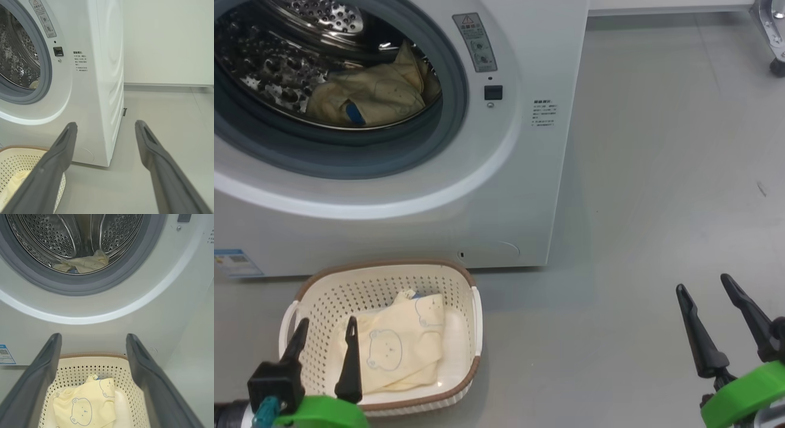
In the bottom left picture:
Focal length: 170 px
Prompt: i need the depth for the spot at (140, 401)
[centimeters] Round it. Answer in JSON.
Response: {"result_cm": 43}

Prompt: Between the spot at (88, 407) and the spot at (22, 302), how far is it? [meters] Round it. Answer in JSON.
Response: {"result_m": 0.34}

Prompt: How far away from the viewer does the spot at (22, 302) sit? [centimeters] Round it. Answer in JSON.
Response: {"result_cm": 40}

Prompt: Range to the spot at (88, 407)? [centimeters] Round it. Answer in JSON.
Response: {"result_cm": 48}

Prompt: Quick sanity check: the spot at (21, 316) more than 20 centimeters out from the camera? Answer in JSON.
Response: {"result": true}

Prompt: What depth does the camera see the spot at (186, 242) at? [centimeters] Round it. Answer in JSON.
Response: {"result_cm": 33}

